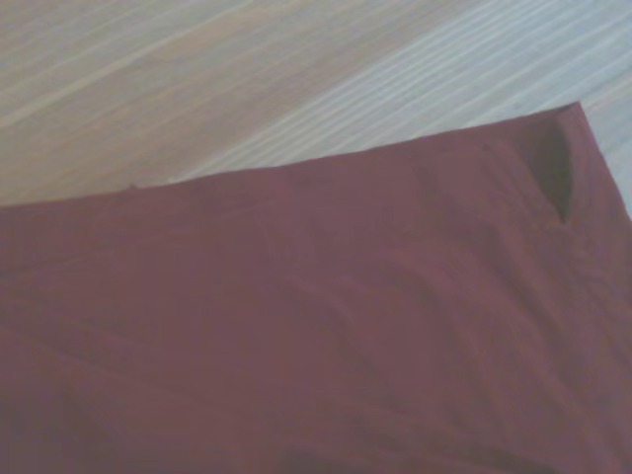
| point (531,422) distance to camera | 0.169 meters |
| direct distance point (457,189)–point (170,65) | 0.092 meters |
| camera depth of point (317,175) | 0.177 meters |
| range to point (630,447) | 0.172 meters |
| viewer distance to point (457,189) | 0.180 meters |
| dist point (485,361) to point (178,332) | 0.085 meters |
